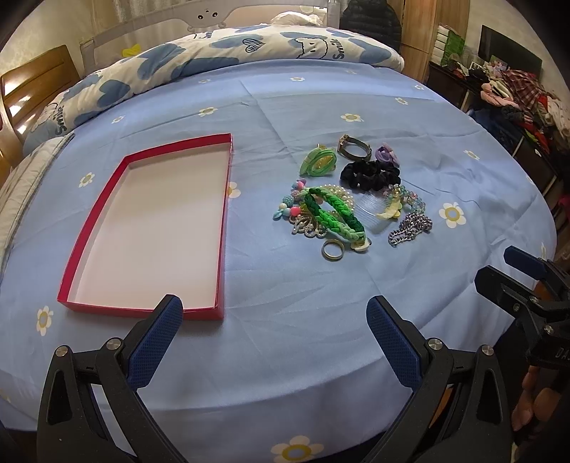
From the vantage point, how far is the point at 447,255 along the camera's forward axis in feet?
0.669

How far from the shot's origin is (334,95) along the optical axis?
49.3 centimetres

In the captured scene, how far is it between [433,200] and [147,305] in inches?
15.30

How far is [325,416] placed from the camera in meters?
0.124

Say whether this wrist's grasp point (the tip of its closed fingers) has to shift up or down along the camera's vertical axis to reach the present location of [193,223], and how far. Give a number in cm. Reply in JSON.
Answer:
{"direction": "up", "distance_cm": 4.8}

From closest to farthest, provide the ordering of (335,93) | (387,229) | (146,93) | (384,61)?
1. (387,229)
2. (335,93)
3. (146,93)
4. (384,61)

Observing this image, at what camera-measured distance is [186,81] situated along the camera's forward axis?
632 millimetres

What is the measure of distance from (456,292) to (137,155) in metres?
0.519

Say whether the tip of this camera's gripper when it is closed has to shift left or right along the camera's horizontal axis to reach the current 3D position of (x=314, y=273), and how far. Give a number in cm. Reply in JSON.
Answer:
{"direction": "right", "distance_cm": 3.8}

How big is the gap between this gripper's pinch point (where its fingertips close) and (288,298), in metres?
0.065

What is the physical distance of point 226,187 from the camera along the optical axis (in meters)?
0.261

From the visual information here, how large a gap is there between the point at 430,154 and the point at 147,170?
540 mm

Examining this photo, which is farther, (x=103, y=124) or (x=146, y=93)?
(x=146, y=93)

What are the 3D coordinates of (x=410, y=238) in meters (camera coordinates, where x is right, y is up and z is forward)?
(0.160, -0.005, 0.226)

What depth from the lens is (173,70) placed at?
0.612 meters

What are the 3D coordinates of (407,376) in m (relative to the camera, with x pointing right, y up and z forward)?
(0.052, -0.055, 0.061)

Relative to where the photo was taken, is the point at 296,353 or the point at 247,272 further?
the point at 247,272

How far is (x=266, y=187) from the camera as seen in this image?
0.284 m

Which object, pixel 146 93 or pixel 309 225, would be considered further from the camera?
pixel 146 93

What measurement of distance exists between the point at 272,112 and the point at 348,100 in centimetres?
22.4

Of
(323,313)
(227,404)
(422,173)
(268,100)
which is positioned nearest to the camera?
(227,404)

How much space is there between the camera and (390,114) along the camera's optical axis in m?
0.442

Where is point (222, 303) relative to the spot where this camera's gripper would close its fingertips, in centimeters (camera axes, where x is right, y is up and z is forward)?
(-4.5, -2.4, 4.9)

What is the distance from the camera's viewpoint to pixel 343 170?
0.280m

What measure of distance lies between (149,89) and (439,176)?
0.983m

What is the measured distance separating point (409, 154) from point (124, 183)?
0.518m

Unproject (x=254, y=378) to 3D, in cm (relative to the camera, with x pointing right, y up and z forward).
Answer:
(-1.6, -11.3, 14.7)
